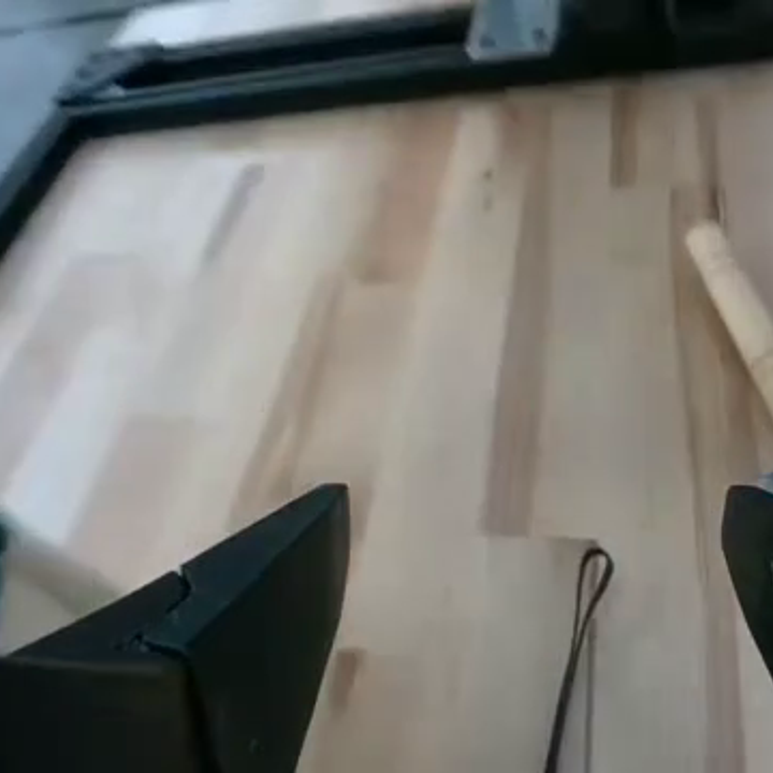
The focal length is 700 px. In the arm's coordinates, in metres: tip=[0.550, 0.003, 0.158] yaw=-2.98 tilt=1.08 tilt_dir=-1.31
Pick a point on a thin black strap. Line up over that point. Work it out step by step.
Thin black strap: at (595, 557)
Where the gripper would land: (592, 742)
Offset right in the picture: about 0.007 m
Offset up in the picture: about 0.058 m
Picture right, in the arm's axes = (cos(yaw), sin(yaw)) = (cos(-2.98), sin(-2.98)) = (-0.987, -0.161)
Picture up, in the arm's axes = (-sin(yaw), cos(yaw)) = (0.161, -0.987)
Move = offset right * picture right + offset up * picture up = 0.007 * (-0.987, -0.161) + 0.058 * (0.161, -0.987) = (0.002, -0.058) m
Goal = tip + move = (0.550, 0.003) + (0.002, -0.058) = (0.552, -0.055) m
Length of the move = sqrt(0.002^2 + (-0.058)^2) = 0.058 m
Already lined up (within 0.02 m)? 0.058 >= 0.02, so no
